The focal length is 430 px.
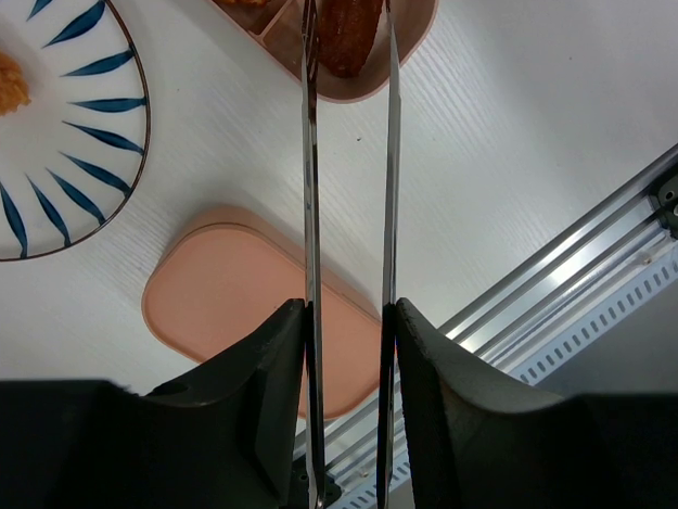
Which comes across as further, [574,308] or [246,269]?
[574,308]

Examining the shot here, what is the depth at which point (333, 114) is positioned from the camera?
29.6 cm

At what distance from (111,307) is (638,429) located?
352 millimetres

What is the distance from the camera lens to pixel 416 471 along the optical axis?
0.326ft

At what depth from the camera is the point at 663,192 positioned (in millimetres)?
364

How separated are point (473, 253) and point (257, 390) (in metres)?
0.32

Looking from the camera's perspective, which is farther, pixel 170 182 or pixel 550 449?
pixel 170 182

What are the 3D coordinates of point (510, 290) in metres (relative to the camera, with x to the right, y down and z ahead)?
(0.158, 0.033, 0.389)

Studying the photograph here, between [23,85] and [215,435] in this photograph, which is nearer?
[215,435]

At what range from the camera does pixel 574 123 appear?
0.33 metres

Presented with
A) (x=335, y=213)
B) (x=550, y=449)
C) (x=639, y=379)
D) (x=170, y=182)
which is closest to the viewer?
(x=550, y=449)

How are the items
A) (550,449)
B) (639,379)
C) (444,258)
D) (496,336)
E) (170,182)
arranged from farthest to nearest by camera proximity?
(639,379)
(496,336)
(444,258)
(170,182)
(550,449)

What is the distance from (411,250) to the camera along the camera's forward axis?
0.35m

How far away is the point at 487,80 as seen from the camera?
30.6cm

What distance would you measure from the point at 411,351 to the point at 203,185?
23.5cm

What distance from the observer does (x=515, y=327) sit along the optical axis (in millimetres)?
407

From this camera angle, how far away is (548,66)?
0.31 m

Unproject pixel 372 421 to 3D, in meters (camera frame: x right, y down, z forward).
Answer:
(0.033, 0.167, 0.421)

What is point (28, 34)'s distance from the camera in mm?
240

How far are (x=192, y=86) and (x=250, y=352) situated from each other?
0.754 ft

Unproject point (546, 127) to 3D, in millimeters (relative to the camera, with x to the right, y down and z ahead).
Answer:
(163, -100, 330)

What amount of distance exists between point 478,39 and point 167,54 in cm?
20.8

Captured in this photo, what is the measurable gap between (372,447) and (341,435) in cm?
4.0
